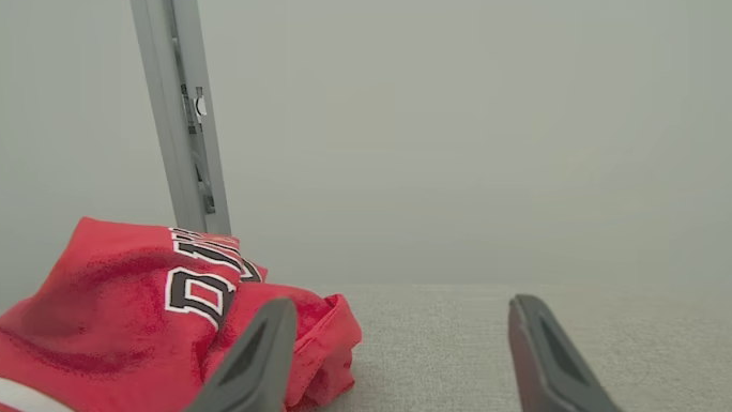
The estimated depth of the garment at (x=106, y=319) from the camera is 22.5 centimeters.
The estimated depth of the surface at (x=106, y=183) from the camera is 73.7 centimeters.
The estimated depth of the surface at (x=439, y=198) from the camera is 71.8 centimeters.
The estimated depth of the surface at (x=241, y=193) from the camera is 74.0 centimeters.
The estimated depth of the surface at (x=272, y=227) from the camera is 75.3 centimeters.
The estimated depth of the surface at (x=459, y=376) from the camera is 32.4 centimeters.
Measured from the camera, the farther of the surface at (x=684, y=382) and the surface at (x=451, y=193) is the surface at (x=451, y=193).
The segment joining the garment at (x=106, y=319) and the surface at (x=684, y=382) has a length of 33.5 centimeters.
